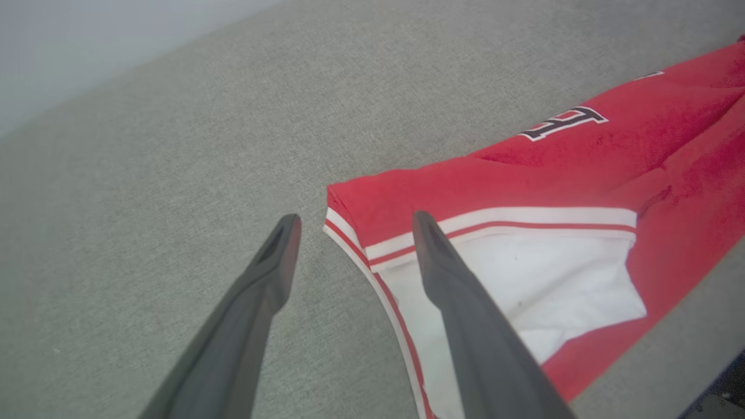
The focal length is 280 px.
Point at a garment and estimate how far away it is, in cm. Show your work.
Pixel: (524, 174)
Endpoints: (532, 127), (616, 359)
Size in pixels = sqrt((616 - 532)^2 + (359 - 127)^2) = 247 px
Actual size: about 16.5 cm
Distance from the camera = focal length * actual size / size in pixels = 280 * 16.5 / 247 = 18.7 cm
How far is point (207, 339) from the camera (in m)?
0.061
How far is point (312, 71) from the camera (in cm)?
26.0
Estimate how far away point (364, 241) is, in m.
0.189
